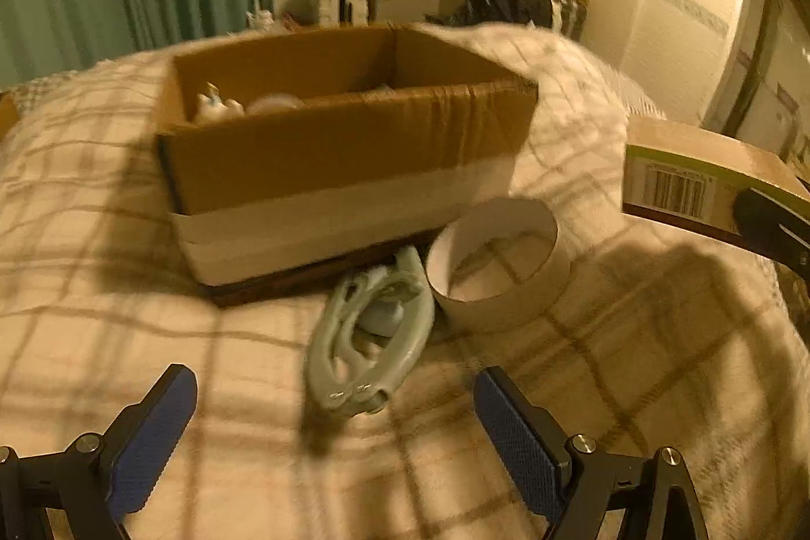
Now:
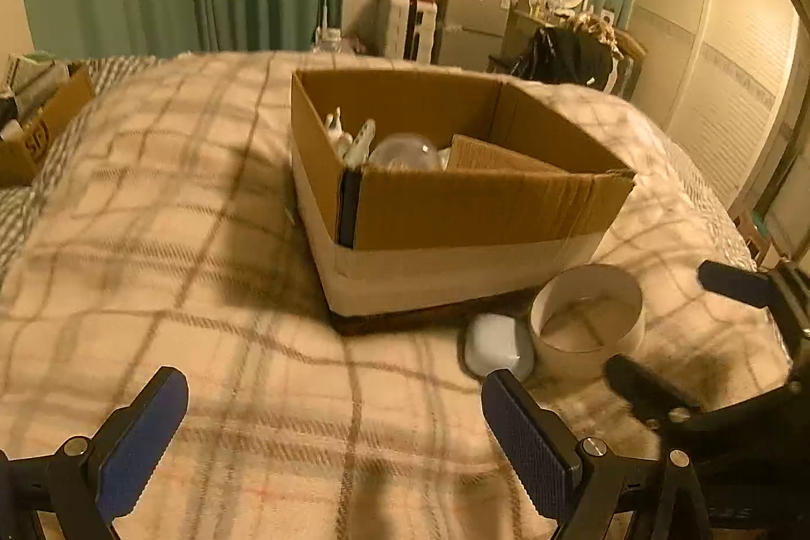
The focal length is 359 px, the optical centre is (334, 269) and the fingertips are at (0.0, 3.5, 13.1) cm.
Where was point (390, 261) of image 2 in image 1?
[234, 220]
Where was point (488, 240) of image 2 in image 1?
[343, 182]
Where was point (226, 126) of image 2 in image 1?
[123, 124]
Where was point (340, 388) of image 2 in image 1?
[197, 360]
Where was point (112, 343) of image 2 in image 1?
[3, 342]
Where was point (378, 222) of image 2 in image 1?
[204, 181]
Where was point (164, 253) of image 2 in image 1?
[53, 255]
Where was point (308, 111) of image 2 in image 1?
[173, 91]
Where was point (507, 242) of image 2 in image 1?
[371, 180]
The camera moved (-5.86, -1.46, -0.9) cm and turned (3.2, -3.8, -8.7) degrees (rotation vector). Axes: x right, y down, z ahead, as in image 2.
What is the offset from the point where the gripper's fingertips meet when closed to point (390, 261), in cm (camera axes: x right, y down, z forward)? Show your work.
Match in image 1: (234, 220)
Lens distortion: small
Without the rotation = (234, 220) rotated by (-3.2, 3.8, 8.7) degrees = (267, 228)
Shift in x = 267 - 390 = -123 px
Pixels from centre = 267 - 334 = -67 px
Depth = (focal length * move right - pixels from centre * move ahead) / shift = (359 * (-5.86) - (-67) * (-0.9)) / (-123) = (-2103.74 - 60.3) / (-123) = -2164.04 / (-123) = 17.6 cm
Right of the camera = (x - centre x) * depth / focal length = (390 - 334) * 17.6 / 359 = 2.7 cm
Down from the camera = (y - centre y) * depth / focal length = (261 - 269) * 17.6 / 359 = -0.4 cm
From the fingertips = (right, down, depth) - fingertips = (2.7, -0.4, 17.6) - (0.0, 3.5, 13.1) = (2.7, -3.9, 4.5) cm
Would the fingertips close on that exact spot? no
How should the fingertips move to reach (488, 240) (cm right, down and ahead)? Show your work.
Match in image 1: (343, 182)
Lens distortion: too large to triangulate
Depth by eye ≈ 17.4 cm
Right of the camera ≈ 8.0 cm
Down from the camera ≈ -1.5 cm
From the fingertips = (right, down, depth) - fingertips = (8.0, -1.5, 17.4) - (0.0, 3.5, 13.1) = (8.0, -5.0, 4.3) cm
Would the fingertips close on that exact spot? no
